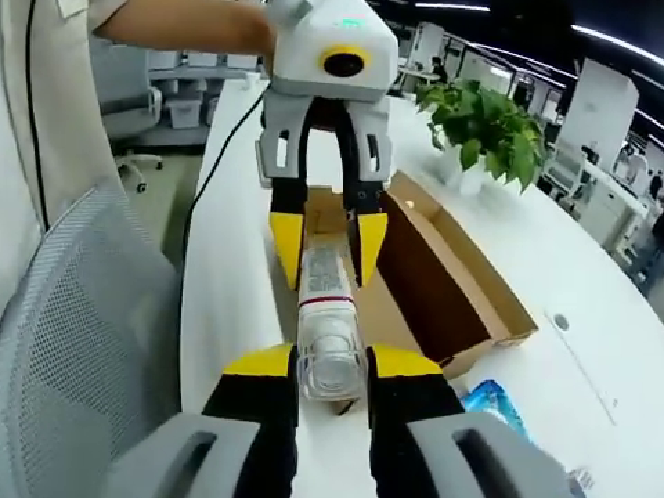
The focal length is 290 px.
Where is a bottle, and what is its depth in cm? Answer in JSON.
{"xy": [329, 345], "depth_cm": 10.8}
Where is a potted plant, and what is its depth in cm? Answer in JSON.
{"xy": [490, 134], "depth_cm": 59.2}
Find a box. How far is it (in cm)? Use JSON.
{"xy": [435, 299], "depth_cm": 33.4}
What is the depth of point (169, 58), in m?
1.73
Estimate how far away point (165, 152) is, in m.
2.19
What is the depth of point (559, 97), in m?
4.06
